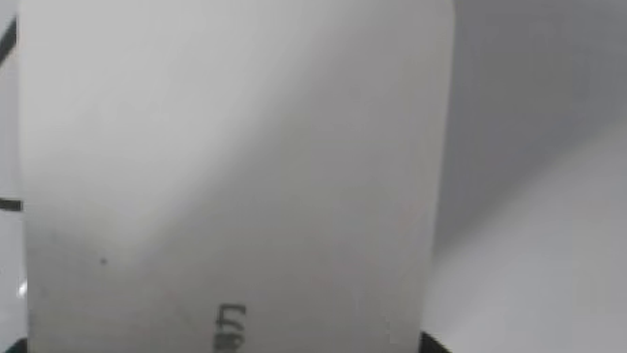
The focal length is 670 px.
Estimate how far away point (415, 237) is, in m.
0.106
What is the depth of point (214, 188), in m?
0.104
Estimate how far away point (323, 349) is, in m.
0.109
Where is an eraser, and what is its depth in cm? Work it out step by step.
Pixel: (224, 211)
Edge pixels: (27, 265), (428, 265)
Apparent span = 428 - 27 = 401 px
Real span: about 6.3 cm
Distance from the camera = focal length * real span / apparent span = 670 * 6.3 / 401 = 10.5 cm
